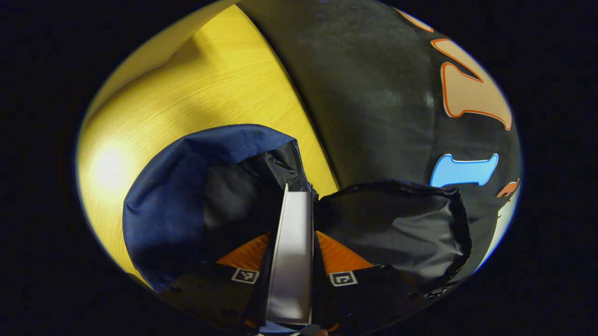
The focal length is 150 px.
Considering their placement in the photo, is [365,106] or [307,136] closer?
[365,106]

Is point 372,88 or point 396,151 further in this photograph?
point 396,151

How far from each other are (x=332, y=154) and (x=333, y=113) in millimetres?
172

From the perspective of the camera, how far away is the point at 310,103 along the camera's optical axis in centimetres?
35.4

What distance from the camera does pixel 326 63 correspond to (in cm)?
22.6

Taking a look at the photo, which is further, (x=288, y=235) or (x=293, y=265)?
(x=288, y=235)

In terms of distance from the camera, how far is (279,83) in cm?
28.8

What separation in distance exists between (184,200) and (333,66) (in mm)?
349

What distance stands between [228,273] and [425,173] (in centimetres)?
50.8

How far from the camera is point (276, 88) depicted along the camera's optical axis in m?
0.282

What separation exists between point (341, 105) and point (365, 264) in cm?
33.7

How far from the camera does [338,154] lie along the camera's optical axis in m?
0.458

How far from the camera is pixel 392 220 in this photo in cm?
15.9

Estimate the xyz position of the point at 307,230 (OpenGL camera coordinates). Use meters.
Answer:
(0.008, -0.064, -0.132)

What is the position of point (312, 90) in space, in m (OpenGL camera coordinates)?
(0.032, 0.220, -0.309)

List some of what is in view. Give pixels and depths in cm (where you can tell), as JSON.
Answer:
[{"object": "black cloth wall", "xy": [373, 94], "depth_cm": 24.0}, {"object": "navy schoolbag", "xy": [168, 186]}, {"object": "book", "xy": [296, 210]}, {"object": "yellow wooden table", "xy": [195, 89]}]

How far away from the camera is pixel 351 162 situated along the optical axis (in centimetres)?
45.1

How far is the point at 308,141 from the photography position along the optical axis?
1.291 ft
